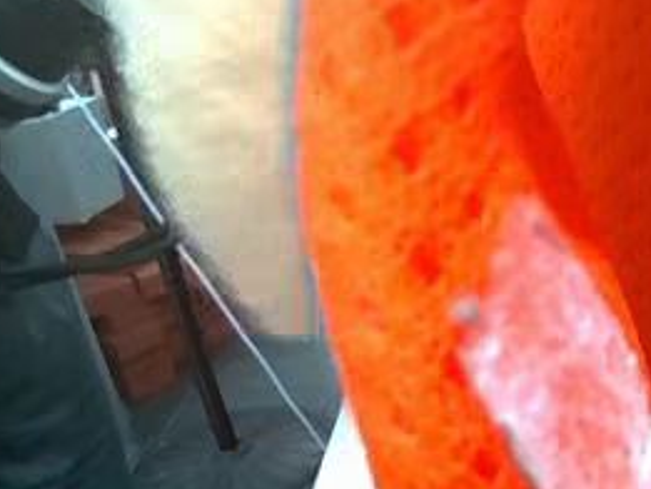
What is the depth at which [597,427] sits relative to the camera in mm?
54

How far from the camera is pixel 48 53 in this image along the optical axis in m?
0.363

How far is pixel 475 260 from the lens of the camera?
0.178ft

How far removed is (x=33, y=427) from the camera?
0.778 meters

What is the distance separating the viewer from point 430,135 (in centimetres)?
5.5

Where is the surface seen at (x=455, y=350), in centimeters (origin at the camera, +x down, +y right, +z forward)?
(0.6, 0.7, 5.4)

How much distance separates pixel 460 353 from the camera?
0.054 m

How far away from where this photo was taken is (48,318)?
782 mm

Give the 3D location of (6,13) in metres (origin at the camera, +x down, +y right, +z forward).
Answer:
(-0.075, -0.104, 0.354)

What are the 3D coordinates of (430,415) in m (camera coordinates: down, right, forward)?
(0.010, 0.006, 0.055)

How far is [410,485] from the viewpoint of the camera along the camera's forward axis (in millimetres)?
56

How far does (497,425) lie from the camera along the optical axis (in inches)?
2.12
